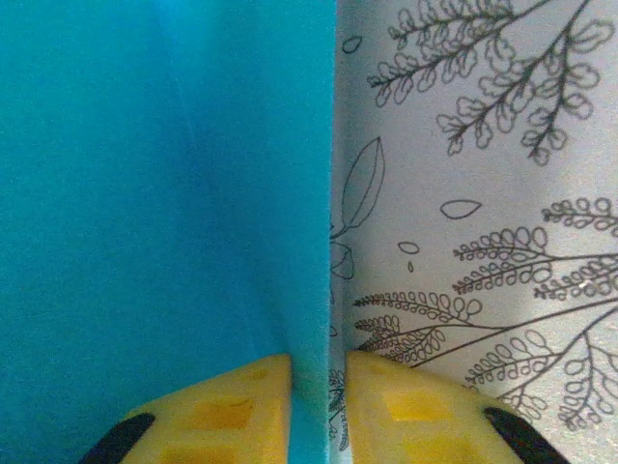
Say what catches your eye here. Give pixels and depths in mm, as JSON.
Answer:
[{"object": "paper", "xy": [154, 193], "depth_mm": 94}]

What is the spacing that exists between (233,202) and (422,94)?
0.05 m

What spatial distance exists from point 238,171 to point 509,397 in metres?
0.07

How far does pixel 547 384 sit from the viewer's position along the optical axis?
6.2 centimetres

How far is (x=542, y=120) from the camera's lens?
0.175 ft

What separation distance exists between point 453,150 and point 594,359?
39 millimetres

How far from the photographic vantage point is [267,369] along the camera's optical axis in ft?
0.27

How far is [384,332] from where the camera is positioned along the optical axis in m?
0.08

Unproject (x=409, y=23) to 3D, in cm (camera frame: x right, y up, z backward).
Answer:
(1.6, 3.5, -6.3)

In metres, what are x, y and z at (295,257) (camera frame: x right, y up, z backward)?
(-0.003, -0.005, -0.080)

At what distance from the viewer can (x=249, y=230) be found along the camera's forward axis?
0.302 ft

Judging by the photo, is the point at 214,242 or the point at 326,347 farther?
the point at 214,242

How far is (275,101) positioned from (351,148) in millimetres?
18

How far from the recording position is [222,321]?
103 mm

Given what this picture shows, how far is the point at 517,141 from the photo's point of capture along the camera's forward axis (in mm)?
56

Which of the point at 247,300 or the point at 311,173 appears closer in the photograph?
the point at 311,173

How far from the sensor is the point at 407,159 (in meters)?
0.07
